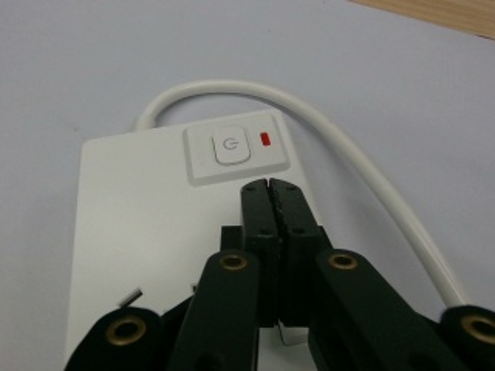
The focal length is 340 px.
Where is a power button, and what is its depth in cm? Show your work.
Pixel: (229, 138)
Endpoints: (214, 146), (248, 146)
Span in the image = 248 - 214 = 34 px
True span: about 1.3 cm
Depth = focal length * true span / span in the image = 340 * 1.3 / 34 = 13.0 cm
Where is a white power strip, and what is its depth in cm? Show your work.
Pixel: (166, 175)
Endpoints: (74, 251), (294, 148)
Span in the image = sqrt((294 - 74)^2 + (251 - 148)^2) = 243 px
True span: about 8.7 cm
Depth = focal length * true span / span in the image = 340 * 8.7 / 243 = 12.2 cm
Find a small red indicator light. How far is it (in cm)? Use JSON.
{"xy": [265, 139], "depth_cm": 13.1}
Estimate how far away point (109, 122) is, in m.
0.176
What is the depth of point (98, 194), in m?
0.124
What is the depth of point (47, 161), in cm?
16.4
